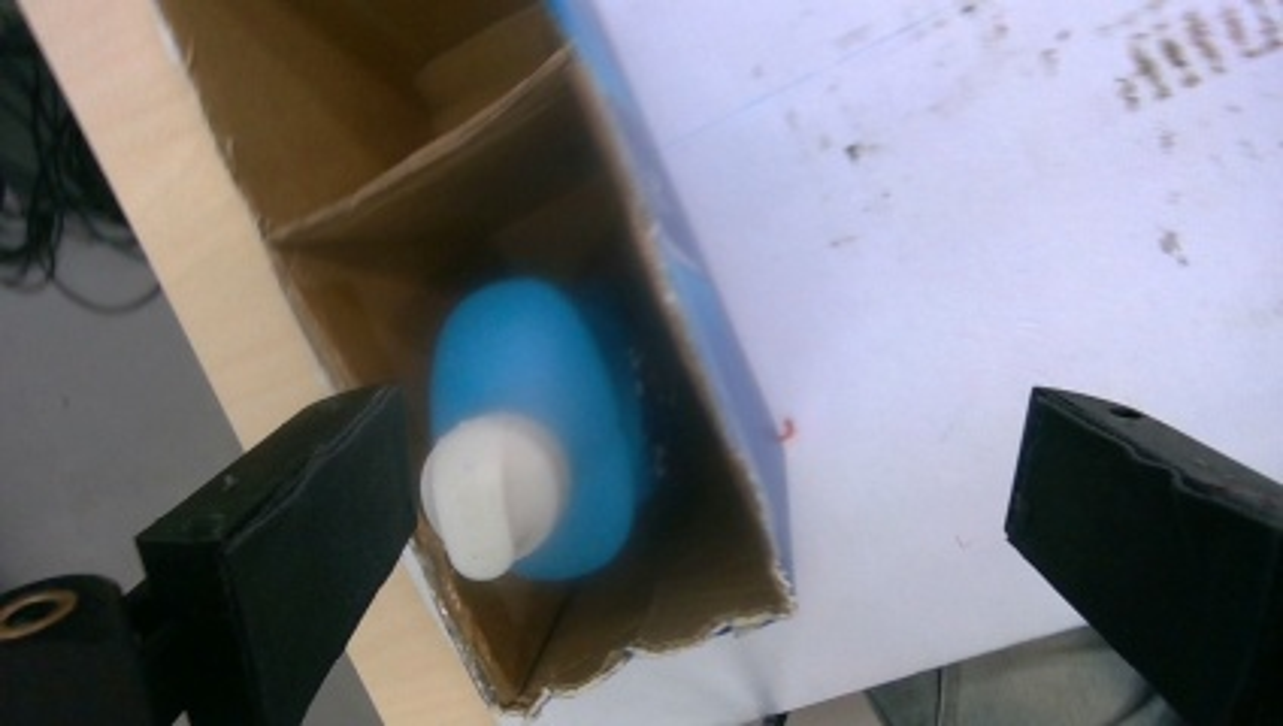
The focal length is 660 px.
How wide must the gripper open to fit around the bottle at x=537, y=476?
58 mm.

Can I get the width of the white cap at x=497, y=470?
31 mm.

